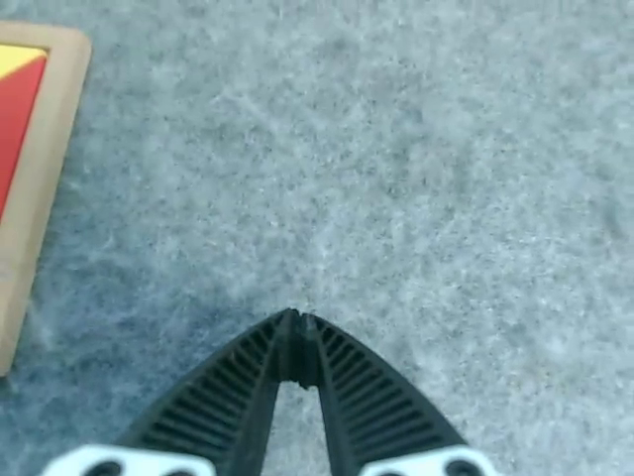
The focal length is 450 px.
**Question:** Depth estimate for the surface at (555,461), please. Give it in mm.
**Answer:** Approx. 140 millimetres.

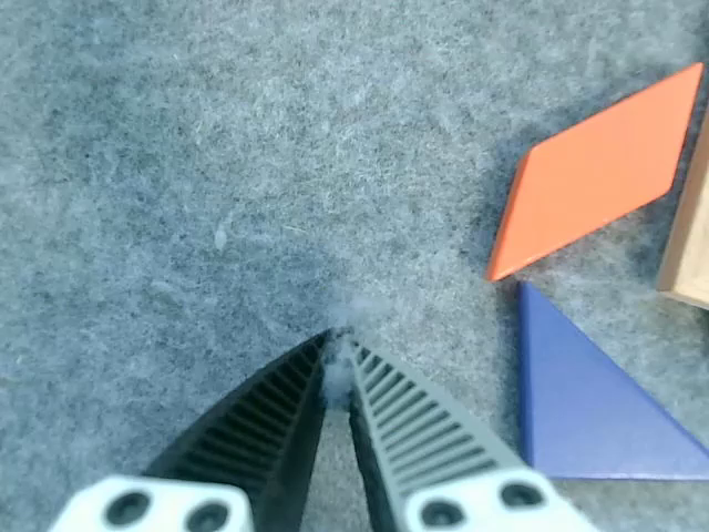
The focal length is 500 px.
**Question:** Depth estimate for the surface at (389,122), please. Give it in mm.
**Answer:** Approx. 136 millimetres.

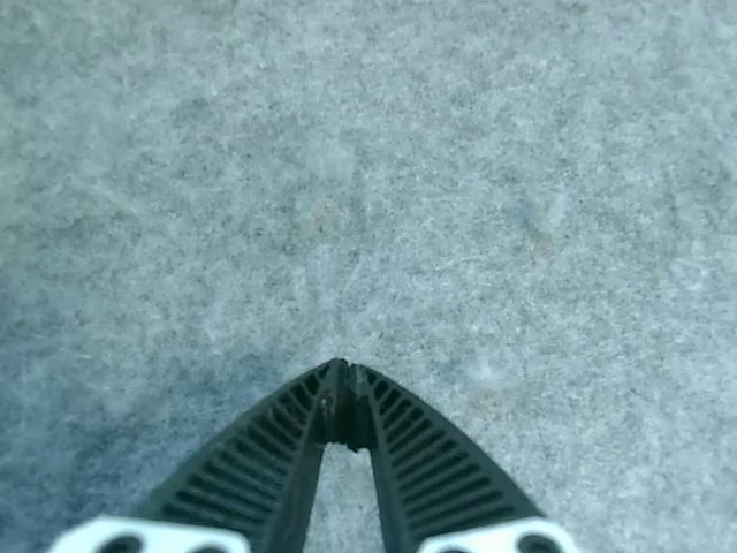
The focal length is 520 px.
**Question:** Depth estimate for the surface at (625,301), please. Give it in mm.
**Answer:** Approx. 169 millimetres.

